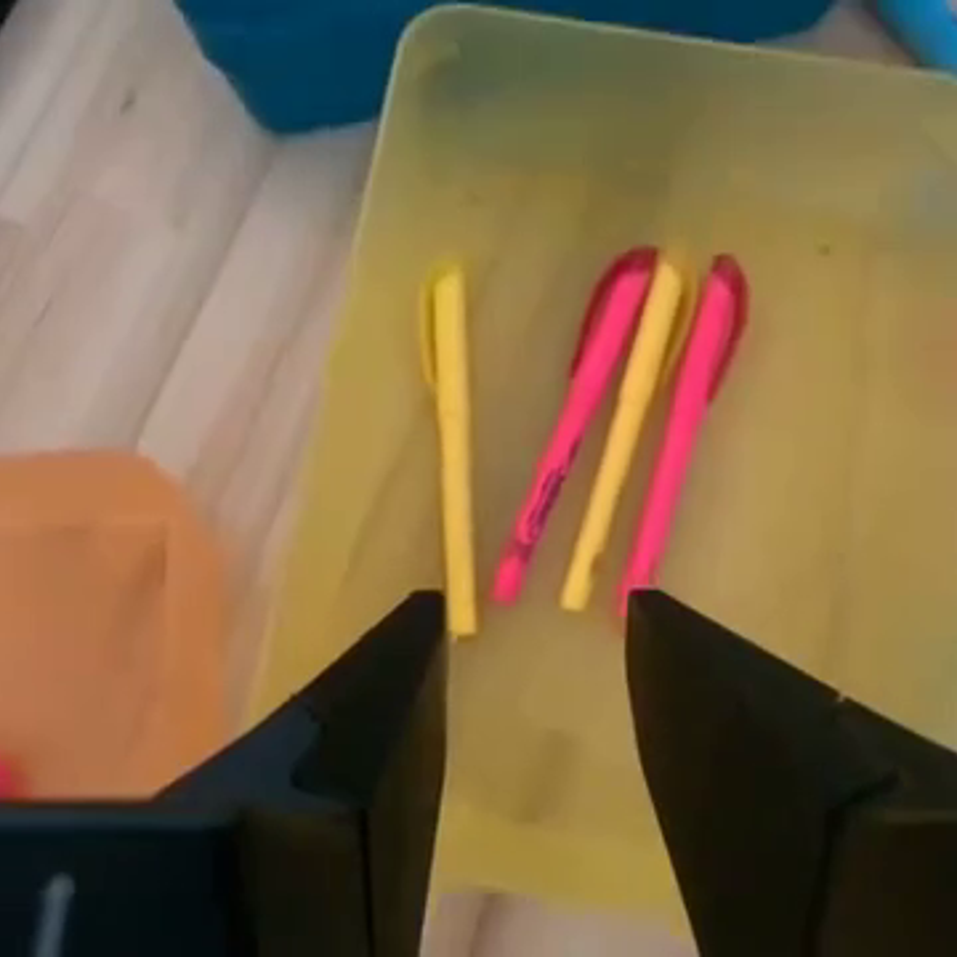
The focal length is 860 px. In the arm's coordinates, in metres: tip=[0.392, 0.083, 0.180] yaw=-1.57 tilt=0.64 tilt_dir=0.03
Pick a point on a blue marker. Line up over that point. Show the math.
Blue marker: pixel (945, 49)
Where the gripper would land: (510, 702)
Offset right in the picture ≈ 0.169 m
Offset up in the picture ≈ 0.240 m
Picture right, in the arm's axes = (cos(yaw), sin(yaw)) = (cos(-1.57), sin(-1.57)) = (0.001, -1.000)
Picture up, in the arm's axes = (-sin(yaw), cos(yaw)) = (1.000, 0.001)
Move = offset right × picture right + offset up × picture up = 0.169 × (0.001, -1.000) + 0.240 × (1.000, 0.001) = (0.240, -0.169) m
Target = tip + move = (0.392, 0.083) + (0.240, -0.169) = (0.632, -0.086) m
Length of the move = √(0.240² + (-0.169)²) = 0.294 m
Lined up already (within 0.02 m)? 0.294 ≥ 0.02, so no
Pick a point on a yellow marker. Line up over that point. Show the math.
Yellow marker: pixel (644, 373)
Where the gripper would land: (510, 702)
Offset right in the picture ≈ 0.048 m
Offset up in the picture ≈ 0.110 m
Picture right, in the arm's axes = (cos(yaw), sin(yaw)) = (cos(-1.57), sin(-1.57)) = (0.001, -1.000)
Picture up, in the arm's axes = (-sin(yaw), cos(yaw)) = (1.000, 0.001)
Move = offset right × picture right + offset up × picture up = 0.048 × (0.001, -1.000) + 0.110 × (1.000, 0.001) = (0.110, -0.048) m
Target = tip + move = (0.392, 0.083) + (0.110, -0.048) = (0.502, 0.035) m
Length of the move = √(0.110² + (-0.048)²) = 0.120 m
Lined up already (within 0.02 m)? 0.120 ≥ 0.02, so no
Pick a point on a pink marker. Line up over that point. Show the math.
Pink marker: pixel (620, 293)
Where the gripper would land: (510, 702)
Offset right in the picture ≈ 0.041 m
Offset up in the picture ≈ 0.140 m
Picture right, in the arm's axes = (cos(yaw), sin(yaw)) = (cos(-1.57), sin(-1.57)) = (0.001, -1.000)
Picture up, in the arm's axes = (-sin(yaw), cos(yaw)) = (1.000, 0.001)
Move = offset right × picture right + offset up × picture up = 0.041 × (0.001, -1.000) + 0.140 × (1.000, 0.001) = (0.140, -0.041) m
Target = tip + move = (0.392, 0.083) + (0.140, -0.041) = (0.532, 0.042) m
Length of the move = √(0.140² + (-0.041)²) = 0.146 m
Lined up already (within 0.02 m)? 0.146 ≥ 0.02, so no
